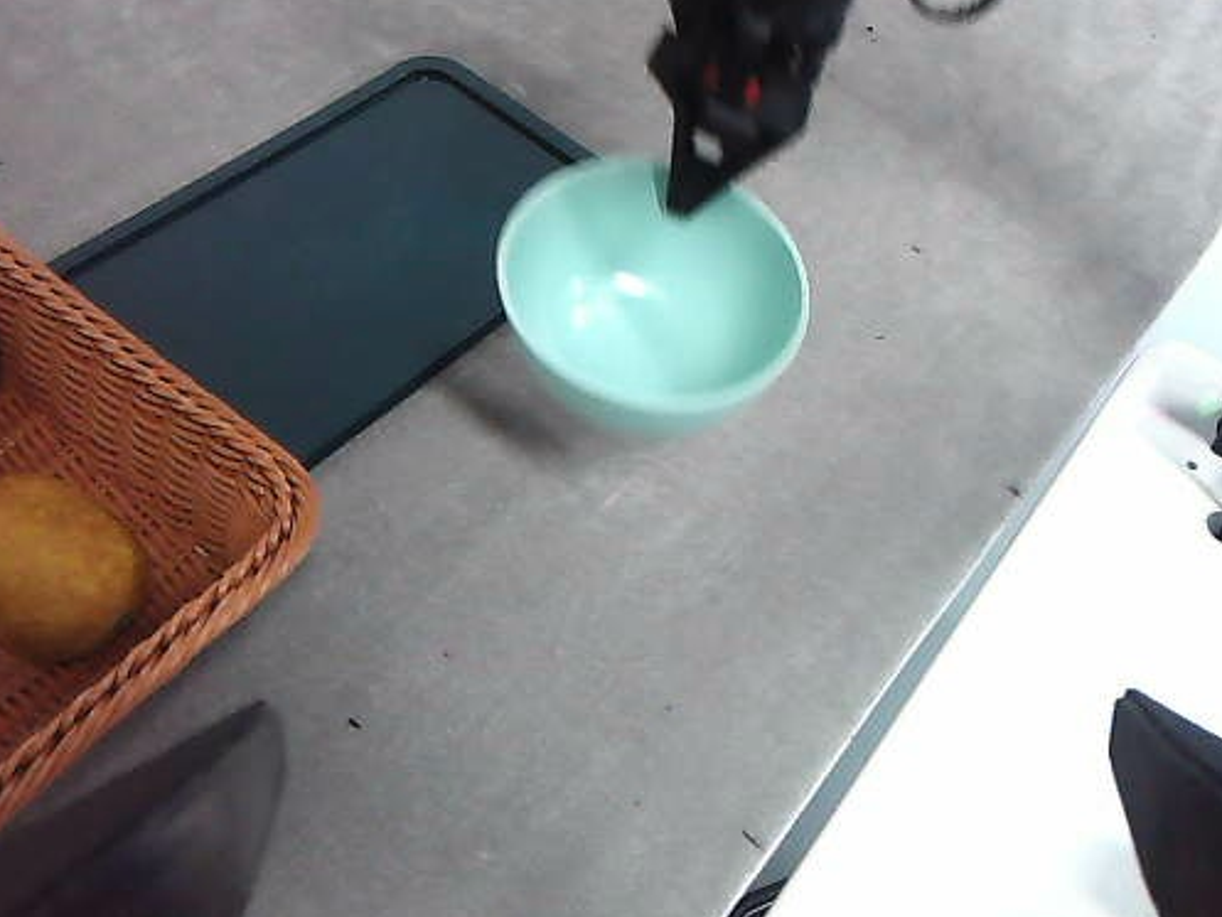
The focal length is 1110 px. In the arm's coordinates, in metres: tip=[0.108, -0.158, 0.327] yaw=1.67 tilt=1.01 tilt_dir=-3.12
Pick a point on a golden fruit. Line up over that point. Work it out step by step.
Golden fruit: at (40, 566)
Going straight down, the gripper lands: below the image
Error right in the image ≈ -0.200 m
Error up in the image ≈ 0.153 m
Image right, in the arm's axes = (cos(yaw), sin(yaw)) = (cos(1.67), sin(1.67)) = (-0.099, 0.995)
Image up, in the arm's axes = (-sin(yaw), cos(yaw)) = (-0.995, -0.099)
Move = error right × image right + error up × image up = -0.200 × (-0.099, 0.995) + 0.153 × (-0.995, -0.099) = (-0.132, -0.214) m
New position = tip + move = (0.108, -0.158) + (-0.132, -0.214) = (-0.024, -0.372) m
Length of the move = √((-0.132)² + (-0.214)²) = 0.251 m
Already lined up (within 0.02 m)? 0.251 ≥ 0.02, so no
